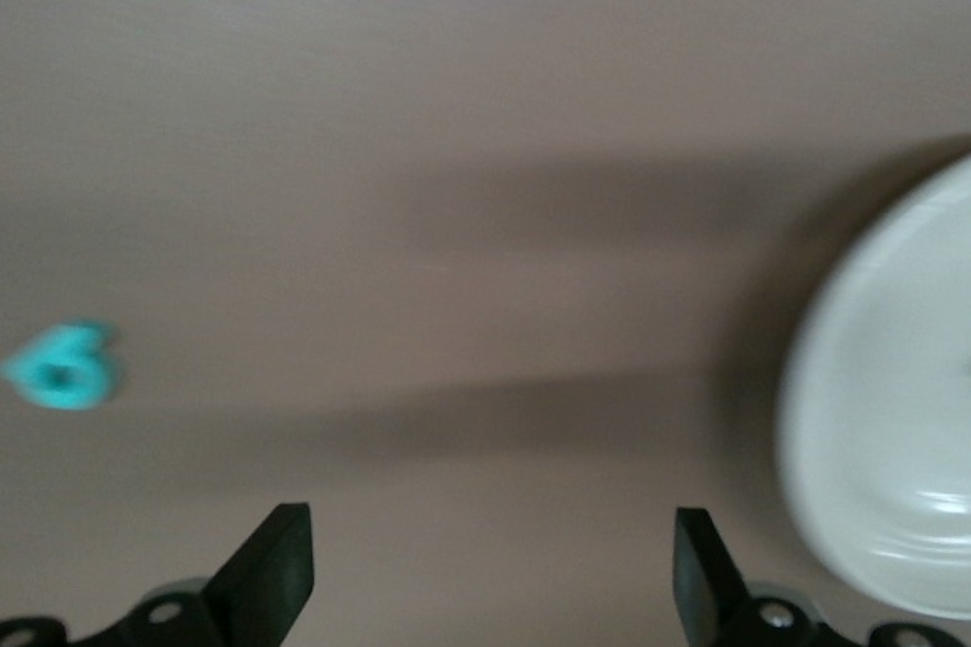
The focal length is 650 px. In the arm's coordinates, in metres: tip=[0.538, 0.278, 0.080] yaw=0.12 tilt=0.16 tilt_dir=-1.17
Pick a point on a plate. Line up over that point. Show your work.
Plate: at (913, 491)
Where the gripper would land: (500, 386)
Gap right in the picture ≈ 0.166 m
Gap up in the picture ≈ -0.051 m
Picture right, in the arm's axes = (cos(yaw), sin(yaw)) = (cos(0.12), sin(0.12)) = (0.993, 0.120)
Picture up, in the arm's axes = (-sin(yaw), cos(yaw)) = (-0.120, 0.993)
Move = gap right * picture right + gap up * picture up = 0.166 * (0.993, 0.120) + (-0.051) * (-0.120, 0.993) = (0.171, -0.031) m
New position = tip + move = (0.538, 0.278) + (0.171, -0.031) = (0.709, 0.247) m
Distance to move = sqrt(0.171^2 + (-0.031)^2) = 0.174 m
Lined up before the move (within 0.02 m)? 0.174 >= 0.02, so no
